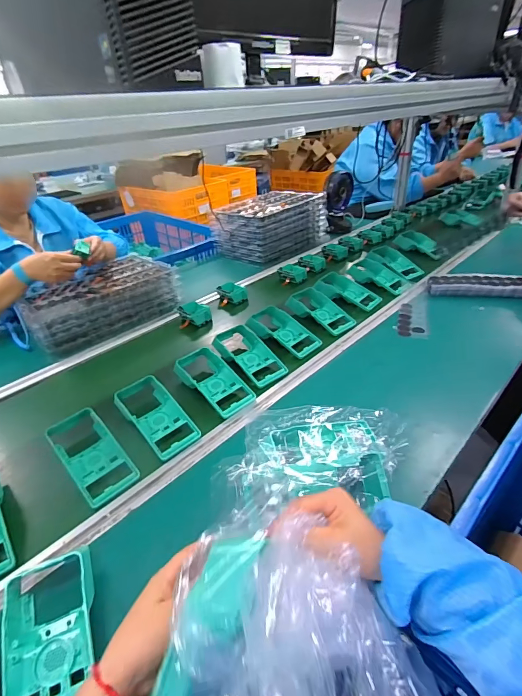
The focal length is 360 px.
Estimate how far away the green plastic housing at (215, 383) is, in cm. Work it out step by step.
Opposite edges: (185, 355), (243, 408)
True size ≈ 15.6 cm
Apparent size = sqrt((243 - 185)^2 + (408 - 355)^2) = 79 px
Depth = focal length * true size / apparent size = 360 * 15.6 / 79 = 71.1 cm
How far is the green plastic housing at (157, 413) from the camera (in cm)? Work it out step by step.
Opposite edges: (130, 384), (184, 449)
True size ≈ 15.3 cm
Apparent size = sqrt((184 - 130)^2 + (449 - 384)^2) = 85 px
Depth = focal length * true size / apparent size = 360 * 15.3 / 85 = 64.8 cm
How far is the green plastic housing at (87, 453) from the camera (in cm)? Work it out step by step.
Opposite edges: (67, 417), (118, 495)
True size ≈ 15.4 cm
Apparent size = sqrt((118 - 67)^2 + (495 - 417)^2) = 93 px
Depth = focal length * true size / apparent size = 360 * 15.4 / 93 = 59.6 cm
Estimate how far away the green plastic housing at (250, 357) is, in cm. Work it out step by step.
Opposite edges: (224, 331), (277, 382)
True size ≈ 16.1 cm
Apparent size = sqrt((277 - 224)^2 + (382 - 331)^2) = 74 px
Depth = focal length * true size / apparent size = 360 * 16.1 / 74 = 78.3 cm
